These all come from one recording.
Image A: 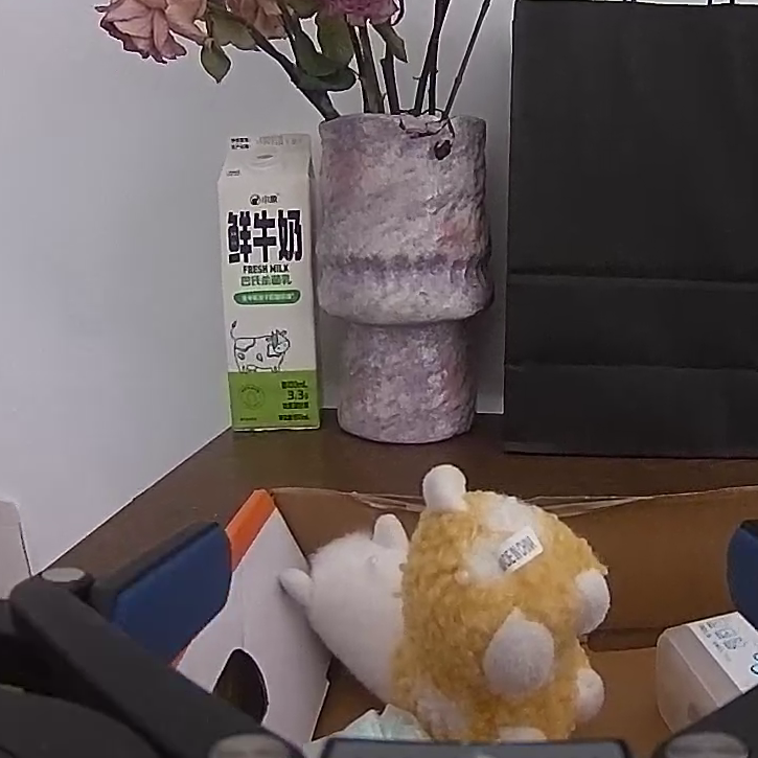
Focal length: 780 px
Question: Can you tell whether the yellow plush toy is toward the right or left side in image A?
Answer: right

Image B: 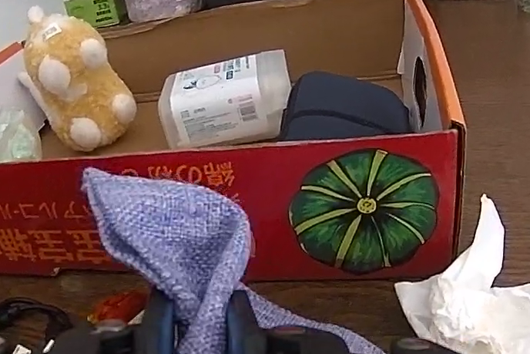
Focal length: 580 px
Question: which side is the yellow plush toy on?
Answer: left

